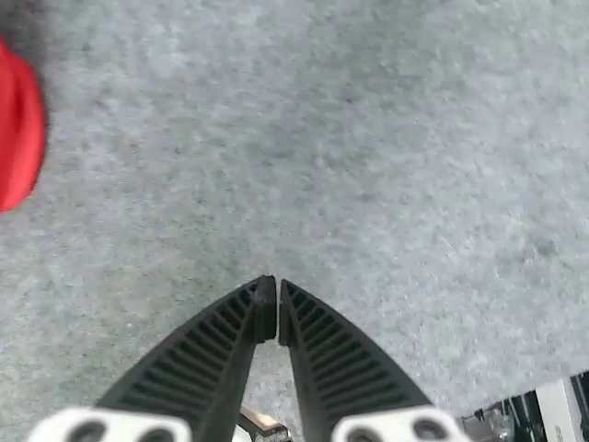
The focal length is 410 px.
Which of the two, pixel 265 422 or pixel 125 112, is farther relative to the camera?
pixel 265 422

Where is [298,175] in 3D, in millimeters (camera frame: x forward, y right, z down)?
(264, -3, -29)

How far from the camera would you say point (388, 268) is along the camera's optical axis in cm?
28.1

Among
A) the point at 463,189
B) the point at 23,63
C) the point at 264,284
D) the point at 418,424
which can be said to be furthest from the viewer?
the point at 463,189

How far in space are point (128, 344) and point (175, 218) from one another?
0.09 meters

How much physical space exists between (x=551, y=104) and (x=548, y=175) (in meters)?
0.05

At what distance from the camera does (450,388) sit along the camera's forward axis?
0.976ft

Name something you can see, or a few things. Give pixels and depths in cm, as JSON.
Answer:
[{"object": "bare grey table", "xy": [386, 138], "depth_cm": 26.9}]

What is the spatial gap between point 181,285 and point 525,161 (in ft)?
0.80

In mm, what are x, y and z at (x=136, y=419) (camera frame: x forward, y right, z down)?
(73, -29, 35)

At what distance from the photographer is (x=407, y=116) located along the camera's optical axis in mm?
269

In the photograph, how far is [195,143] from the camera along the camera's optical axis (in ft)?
0.83

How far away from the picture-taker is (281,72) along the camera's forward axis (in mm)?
255

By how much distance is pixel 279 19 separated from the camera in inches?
9.89

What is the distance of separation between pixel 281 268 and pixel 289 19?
15.4 cm

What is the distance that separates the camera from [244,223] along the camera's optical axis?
0.864ft

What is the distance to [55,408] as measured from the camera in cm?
26.2

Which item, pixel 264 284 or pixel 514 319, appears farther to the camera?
pixel 514 319
